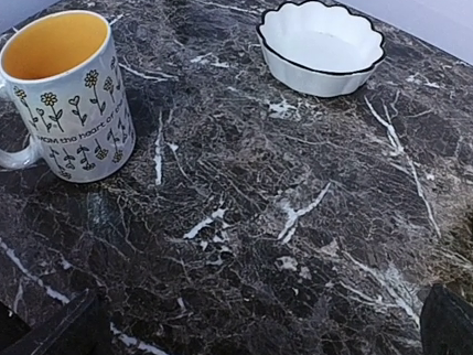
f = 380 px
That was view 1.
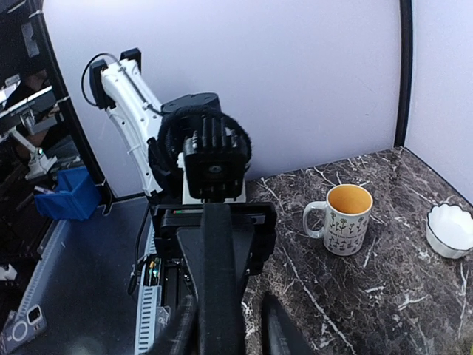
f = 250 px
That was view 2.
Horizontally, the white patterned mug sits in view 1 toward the left.
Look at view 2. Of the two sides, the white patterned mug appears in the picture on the right.
